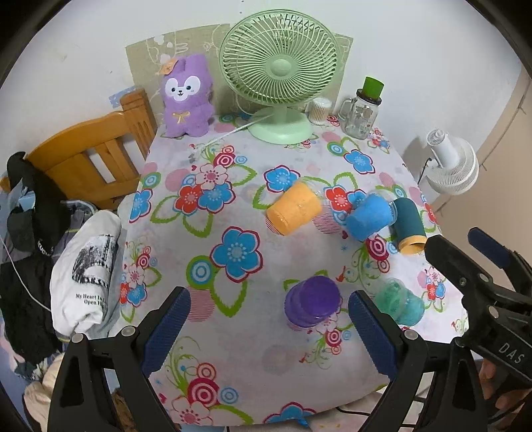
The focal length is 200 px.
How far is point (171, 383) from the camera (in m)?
0.223
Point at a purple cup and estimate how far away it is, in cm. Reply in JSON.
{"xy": [315, 299], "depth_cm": 22.6}
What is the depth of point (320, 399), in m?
0.226
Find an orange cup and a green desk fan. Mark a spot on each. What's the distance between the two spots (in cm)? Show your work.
Orange cup: at (298, 204), depth ≈ 31.4 cm
Green desk fan: at (278, 57), depth ≈ 24.4 cm
Difference in the image plane ≈ 24.6 cm
Depth difference = 31.4 − 24.4 = 7.0 cm
Distance = √(difference in the image plane² + depth difference²) = √(24.6² + 7.0²) = 25.6 cm
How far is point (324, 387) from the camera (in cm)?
23.6
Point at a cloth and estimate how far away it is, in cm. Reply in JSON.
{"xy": [239, 365], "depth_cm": 25.1}
